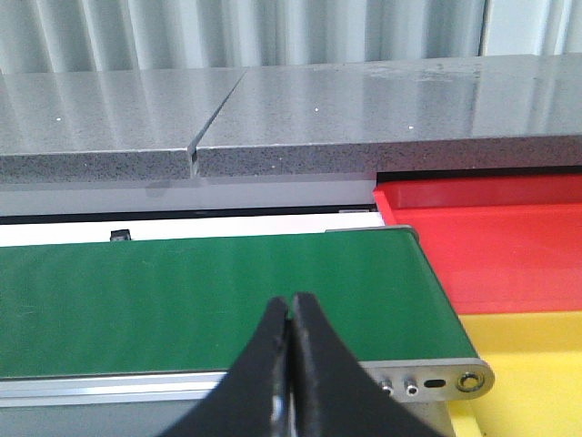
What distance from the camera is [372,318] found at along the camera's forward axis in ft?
0.934

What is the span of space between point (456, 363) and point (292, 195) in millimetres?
345

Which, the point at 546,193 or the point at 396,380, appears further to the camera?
the point at 546,193

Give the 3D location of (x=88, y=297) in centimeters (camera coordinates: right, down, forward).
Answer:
(-14.1, 6.3, 31.8)

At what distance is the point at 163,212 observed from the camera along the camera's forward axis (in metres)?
0.580

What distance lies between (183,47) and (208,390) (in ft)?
3.149

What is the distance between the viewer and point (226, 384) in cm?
7.5

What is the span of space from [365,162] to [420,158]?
2.52 inches

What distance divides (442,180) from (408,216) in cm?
5.9

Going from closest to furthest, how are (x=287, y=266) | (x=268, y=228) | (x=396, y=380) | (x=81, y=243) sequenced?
(x=396, y=380) → (x=287, y=266) → (x=81, y=243) → (x=268, y=228)

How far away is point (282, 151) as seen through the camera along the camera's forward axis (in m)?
0.524

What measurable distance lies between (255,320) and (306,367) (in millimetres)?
213

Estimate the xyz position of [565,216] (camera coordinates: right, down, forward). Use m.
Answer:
(0.325, 0.010, 0.530)

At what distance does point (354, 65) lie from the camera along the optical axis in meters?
1.004

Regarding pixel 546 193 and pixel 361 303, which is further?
pixel 546 193

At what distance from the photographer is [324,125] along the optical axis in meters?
0.588

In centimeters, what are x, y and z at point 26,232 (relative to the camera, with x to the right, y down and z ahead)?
(-32.3, 3.1, 55.8)

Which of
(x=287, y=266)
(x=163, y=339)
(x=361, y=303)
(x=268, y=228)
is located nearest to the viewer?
(x=163, y=339)

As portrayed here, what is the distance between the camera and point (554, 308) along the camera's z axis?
0.340m

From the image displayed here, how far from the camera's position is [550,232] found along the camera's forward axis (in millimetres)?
498

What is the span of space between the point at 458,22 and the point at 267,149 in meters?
0.728

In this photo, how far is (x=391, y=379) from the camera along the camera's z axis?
249 mm

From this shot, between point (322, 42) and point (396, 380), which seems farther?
point (322, 42)
